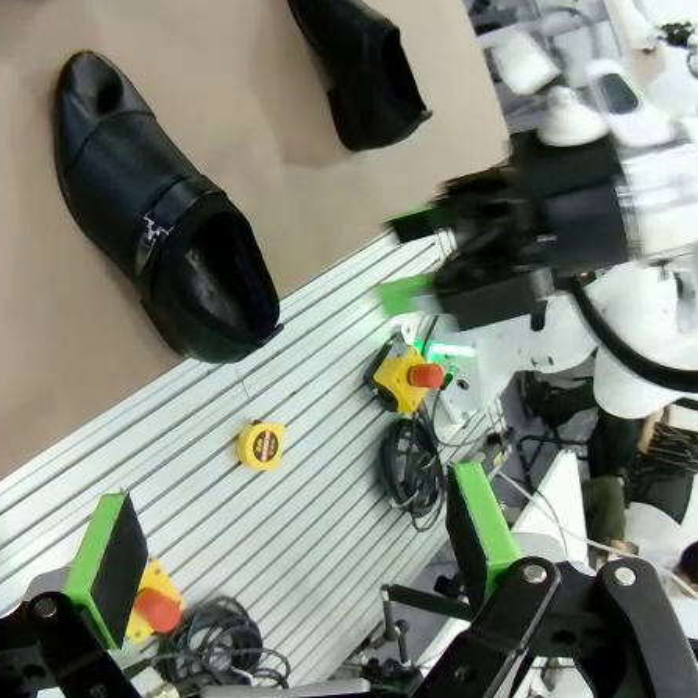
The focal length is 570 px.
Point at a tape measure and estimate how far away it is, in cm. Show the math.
Position in the image: (259, 441)
Endpoints: (256, 469), (263, 424)
Size in the image = sqrt((263 - 256)^2 + (469 - 424)^2) = 46 px
Actual size: about 5.6 cm
Depth = focal length * actual size / size in the image = 570 * 5.6 / 46 = 69.4 cm
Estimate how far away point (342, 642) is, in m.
0.827
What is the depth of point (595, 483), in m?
2.185
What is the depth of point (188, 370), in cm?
64.6
